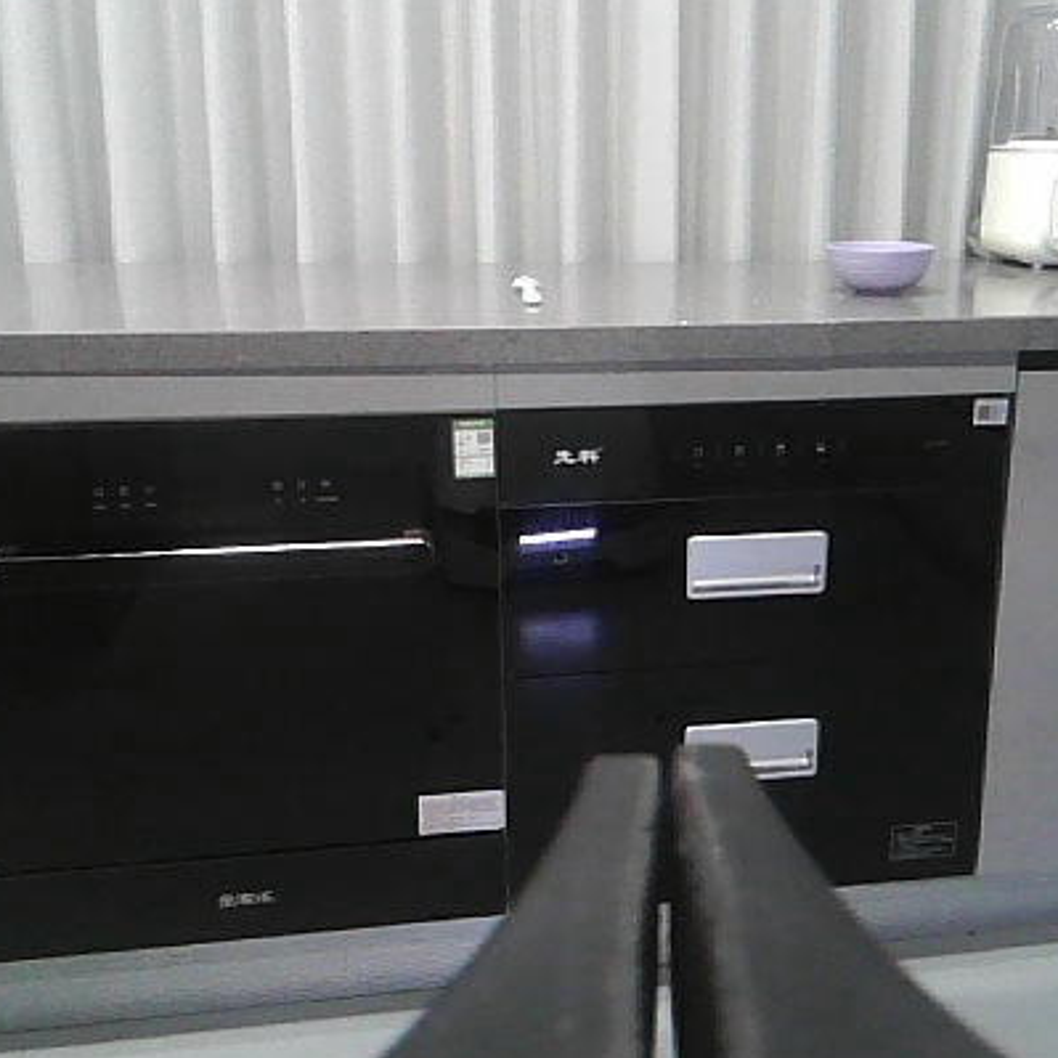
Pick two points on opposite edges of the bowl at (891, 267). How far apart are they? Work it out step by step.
Physical size ≈ 11.1 cm
Opposite edges: (833, 267), (926, 267)
Size in the image = 926 - 833 = 93 px
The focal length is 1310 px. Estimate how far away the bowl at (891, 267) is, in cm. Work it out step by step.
Depth = focal length · physical size / size in the image = 1310 · 11.1 / 93 = 156.4 cm
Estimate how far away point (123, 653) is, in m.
1.396
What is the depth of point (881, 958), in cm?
8.1
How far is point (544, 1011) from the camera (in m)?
0.076
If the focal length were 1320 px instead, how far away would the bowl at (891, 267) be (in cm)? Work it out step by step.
Depth = focal length · physical size / size in the image = 1320 · 11.1 / 93 = 157.5 cm
